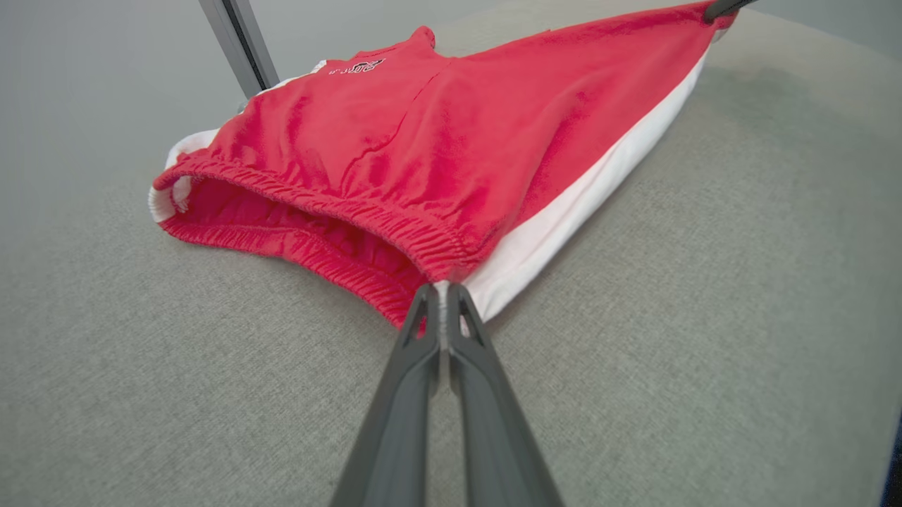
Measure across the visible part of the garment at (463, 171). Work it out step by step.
Real size ≈ 26.9 cm
Endpoints: (149, 199), (643, 156)
Apparent size = √((643 − 149)² + (199 − 156)²) = 496 px
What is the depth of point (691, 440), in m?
0.14
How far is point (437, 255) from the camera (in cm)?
12.2
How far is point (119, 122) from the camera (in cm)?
46.1
